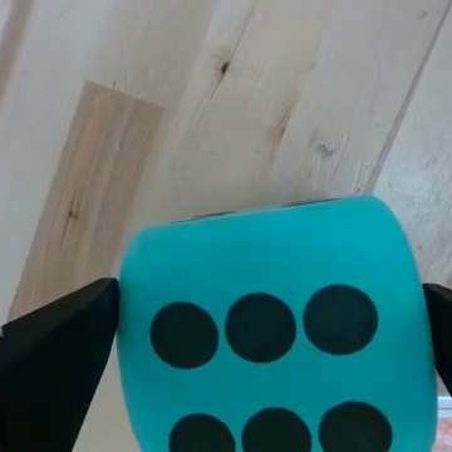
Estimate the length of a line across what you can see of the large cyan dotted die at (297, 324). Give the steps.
Actual size ~ 7.6 cm
Endpoints: (119, 324), (427, 324)
Size in pixels = 427 - 119 = 308 px
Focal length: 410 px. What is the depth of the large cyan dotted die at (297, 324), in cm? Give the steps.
Distance = focal length * actual size / size in pixels = 410 * 7.6 / 308 = 10.1 cm
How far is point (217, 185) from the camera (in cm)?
17.6
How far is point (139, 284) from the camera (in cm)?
10.5
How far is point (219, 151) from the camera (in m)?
0.175
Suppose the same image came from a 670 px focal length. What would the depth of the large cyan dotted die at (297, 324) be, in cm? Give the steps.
Distance = focal length * actual size / size in pixels = 670 * 7.6 / 308 = 16.5 cm
